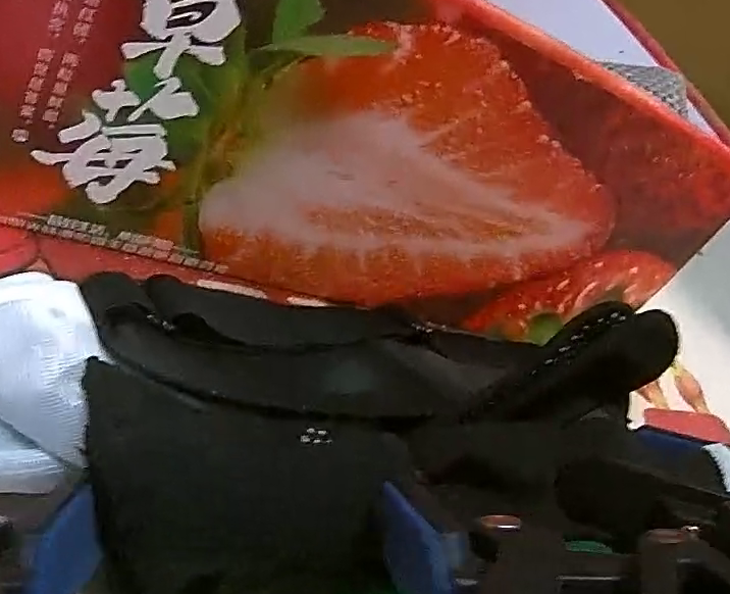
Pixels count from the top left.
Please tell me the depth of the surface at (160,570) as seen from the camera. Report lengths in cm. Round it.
15 centimetres from the camera.

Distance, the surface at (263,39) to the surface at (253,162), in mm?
Close to 43 millimetres.

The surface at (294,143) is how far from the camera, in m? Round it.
It's 0.22 metres away.

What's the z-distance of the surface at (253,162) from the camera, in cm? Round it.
22 centimetres from the camera.

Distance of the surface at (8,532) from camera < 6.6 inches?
yes

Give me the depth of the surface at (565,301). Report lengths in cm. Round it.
31 centimetres, roughly.

